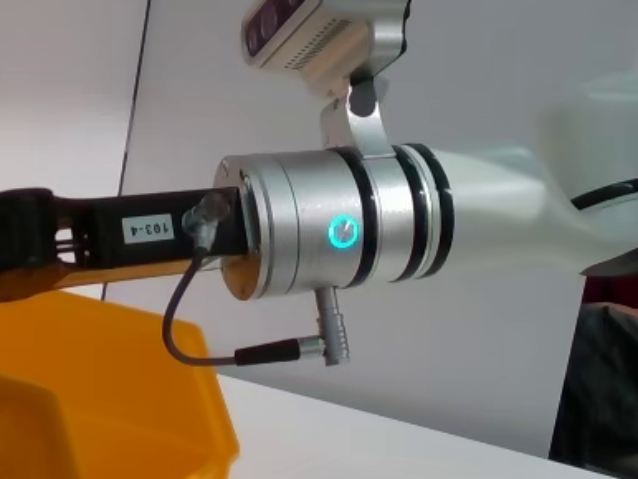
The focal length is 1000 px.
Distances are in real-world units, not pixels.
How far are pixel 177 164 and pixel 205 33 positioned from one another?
11.2 centimetres

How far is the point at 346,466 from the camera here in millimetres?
699

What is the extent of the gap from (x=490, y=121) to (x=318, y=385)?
0.872 ft

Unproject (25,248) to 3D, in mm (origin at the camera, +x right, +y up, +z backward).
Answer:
(-106, -3, -371)

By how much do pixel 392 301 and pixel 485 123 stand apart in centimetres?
16.6

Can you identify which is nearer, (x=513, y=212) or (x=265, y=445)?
(x=513, y=212)

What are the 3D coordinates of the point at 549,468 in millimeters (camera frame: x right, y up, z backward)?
(175, -174, -764)

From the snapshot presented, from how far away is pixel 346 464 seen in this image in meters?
0.703

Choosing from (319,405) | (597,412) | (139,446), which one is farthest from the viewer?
(597,412)

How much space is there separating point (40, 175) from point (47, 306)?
0.222 m

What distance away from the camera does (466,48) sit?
2.601 ft

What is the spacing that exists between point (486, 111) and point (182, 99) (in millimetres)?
255

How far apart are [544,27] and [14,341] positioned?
0.462 m

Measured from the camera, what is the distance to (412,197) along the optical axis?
1.325 ft

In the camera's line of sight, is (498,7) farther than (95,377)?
Yes

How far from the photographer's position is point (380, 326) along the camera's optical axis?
839 millimetres

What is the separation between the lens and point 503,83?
79.0 cm

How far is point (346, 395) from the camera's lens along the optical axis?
0.854 m

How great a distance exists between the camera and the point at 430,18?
79.6 cm

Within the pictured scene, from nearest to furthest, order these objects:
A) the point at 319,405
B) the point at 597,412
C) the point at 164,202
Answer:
the point at 164,202 < the point at 319,405 < the point at 597,412

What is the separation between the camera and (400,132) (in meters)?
0.814

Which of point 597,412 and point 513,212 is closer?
point 513,212

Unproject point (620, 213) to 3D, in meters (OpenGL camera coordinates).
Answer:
(0.130, 0.011, -0.431)
